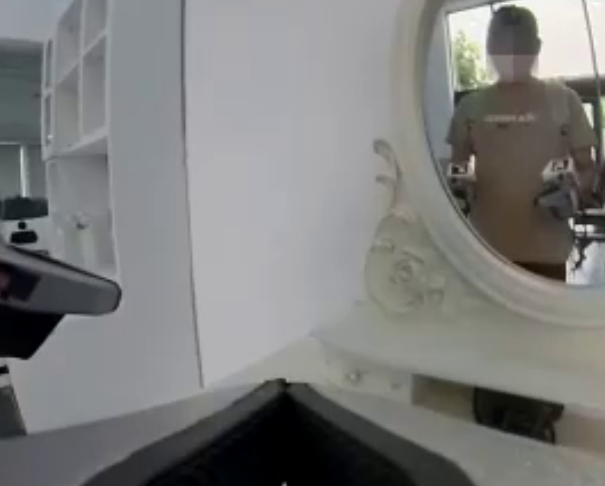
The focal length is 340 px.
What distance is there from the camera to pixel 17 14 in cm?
184.9

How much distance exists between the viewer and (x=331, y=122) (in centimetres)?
66.3

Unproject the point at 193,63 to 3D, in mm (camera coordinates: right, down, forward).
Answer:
(-326, -540, 936)

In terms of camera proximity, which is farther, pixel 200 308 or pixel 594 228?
pixel 200 308

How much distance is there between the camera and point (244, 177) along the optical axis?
0.854m

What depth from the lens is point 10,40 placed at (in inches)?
73.95

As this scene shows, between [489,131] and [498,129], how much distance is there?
0.047 feet

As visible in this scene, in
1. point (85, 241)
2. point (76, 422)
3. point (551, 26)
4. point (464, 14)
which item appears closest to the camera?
point (551, 26)

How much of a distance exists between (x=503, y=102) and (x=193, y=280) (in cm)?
95.9

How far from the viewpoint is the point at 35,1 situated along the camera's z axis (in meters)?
1.927

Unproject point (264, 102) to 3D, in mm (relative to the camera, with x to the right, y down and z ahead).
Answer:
(-88, -332, 774)

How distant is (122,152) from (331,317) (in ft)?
2.308

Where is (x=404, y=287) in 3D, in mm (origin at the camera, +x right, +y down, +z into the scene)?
(174, 77, 582)

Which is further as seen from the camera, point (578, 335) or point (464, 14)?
point (464, 14)

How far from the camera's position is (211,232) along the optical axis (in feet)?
3.217

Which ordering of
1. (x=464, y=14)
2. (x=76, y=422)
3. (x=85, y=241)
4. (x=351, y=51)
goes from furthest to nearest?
(x=85, y=241), (x=76, y=422), (x=351, y=51), (x=464, y=14)

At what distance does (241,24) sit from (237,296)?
727mm

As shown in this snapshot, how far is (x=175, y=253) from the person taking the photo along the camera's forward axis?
1.032 meters

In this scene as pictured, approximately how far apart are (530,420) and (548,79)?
1.551 feet

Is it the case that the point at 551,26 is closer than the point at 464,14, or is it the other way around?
the point at 551,26

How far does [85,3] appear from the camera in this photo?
914 millimetres

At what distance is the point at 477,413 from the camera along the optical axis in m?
0.445

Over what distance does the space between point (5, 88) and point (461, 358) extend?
451.4 cm
